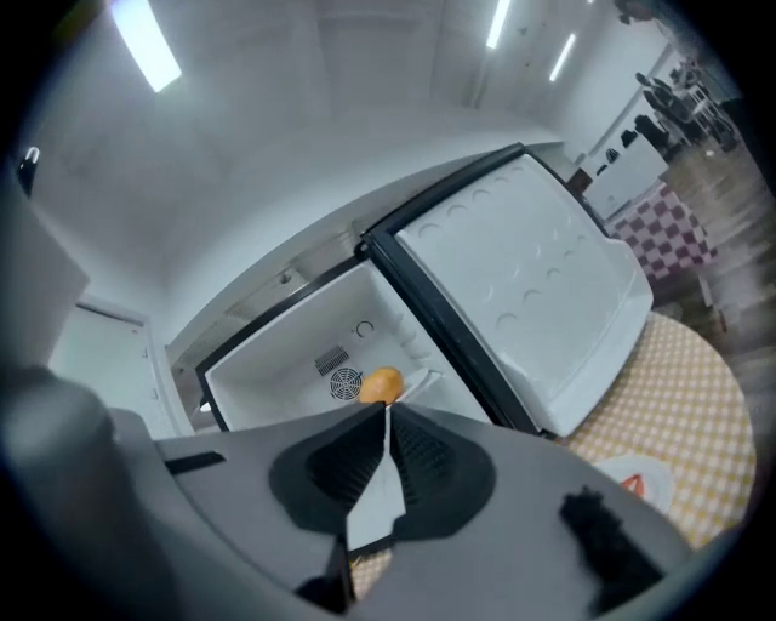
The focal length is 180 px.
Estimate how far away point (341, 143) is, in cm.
161.5
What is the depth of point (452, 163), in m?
1.673
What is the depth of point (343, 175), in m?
1.466
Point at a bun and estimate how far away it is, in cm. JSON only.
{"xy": [381, 385], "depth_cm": 32.8}
